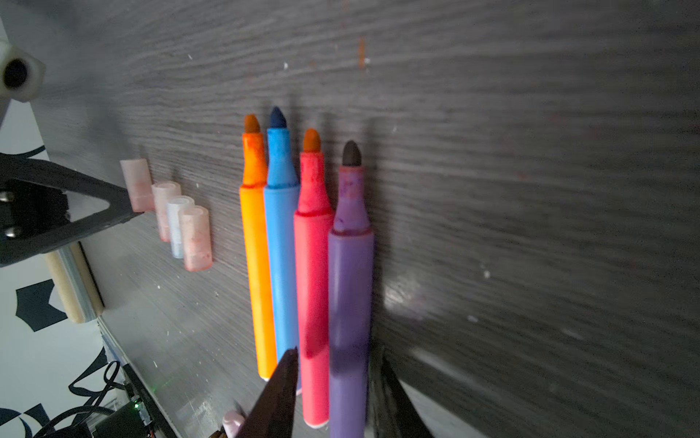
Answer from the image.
**Question:** Quick one: in the hand's frame, is the orange marker pen at (257, 265) up or down from the tool line, and how far?
**Answer:** up: 2.3 centimetres

**Question:** Give the two-axis move, ignoring depth, that centers the gripper on the pink-red marker pen at (312, 283).
**Answer:** left: 0.8 centimetres, then up: 2.8 centimetres

**Question:** How much more must the gripper move forward for its fingers to be level with the orange marker pen at (257, 265)?
**Answer:** roughly 2.6 centimetres

**Question:** How far does the TCP still need to travel forward to reach the level of the pink-red marker pen at (312, 283)?
**Answer:** roughly 0.9 centimetres

**Question:** Quick one: in the hand's frame, is the purple marker pen at (350, 289) up or down from the tool line, and how far?
**Answer:** up: 3.2 centimetres

**Question:** How far in front of the end effector tip, along its axis, is the blue marker pen at (279, 247)?
**Answer:** roughly 1.9 centimetres

**Question:** Sideways adjustment for the orange marker pen at (257, 265)?
**Answer:** left: 3.3 centimetres

